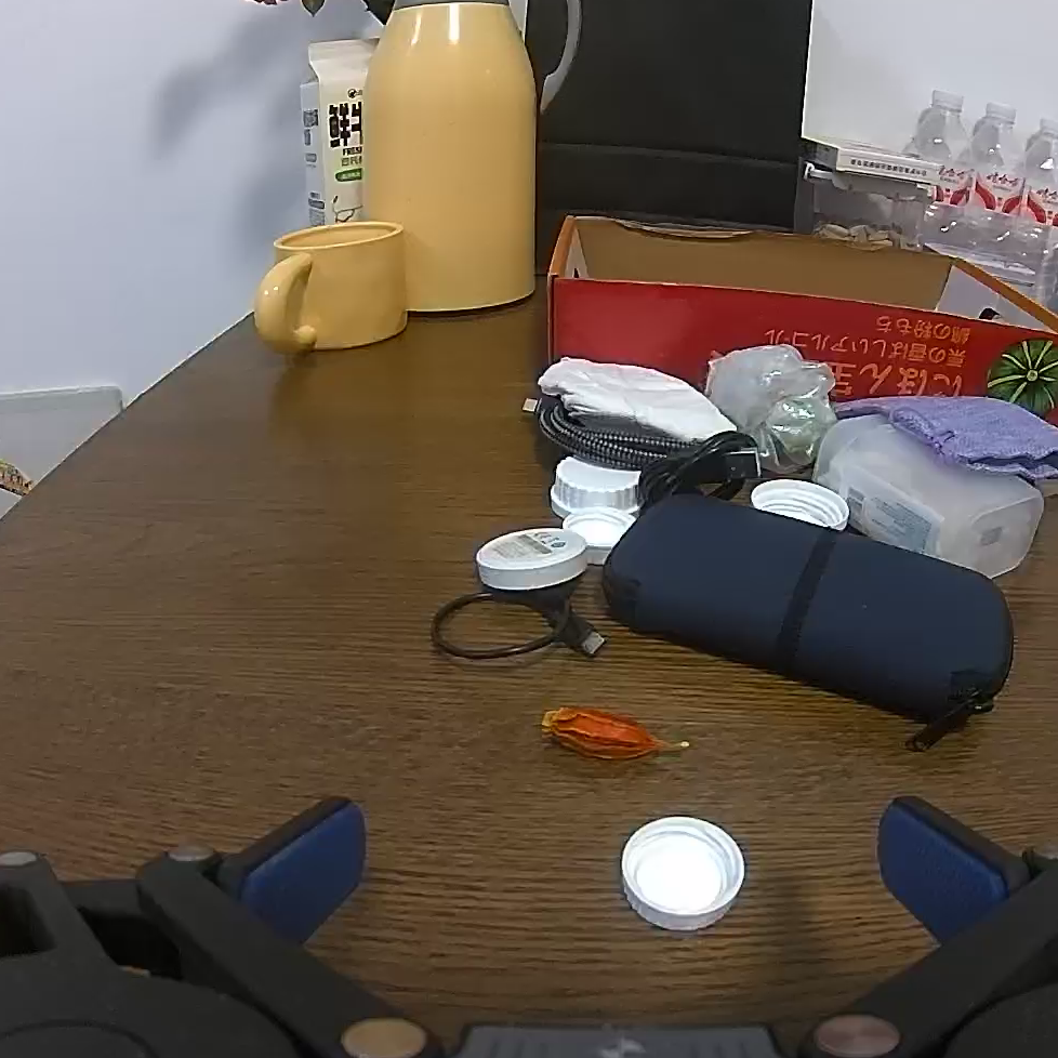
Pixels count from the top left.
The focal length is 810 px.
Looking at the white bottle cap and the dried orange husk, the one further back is the dried orange husk.
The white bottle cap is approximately 0.031 m in width.
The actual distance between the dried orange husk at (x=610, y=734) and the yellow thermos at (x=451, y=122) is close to 0.491 m.
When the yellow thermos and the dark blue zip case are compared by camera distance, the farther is the yellow thermos.
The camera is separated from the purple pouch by 0.316 m.
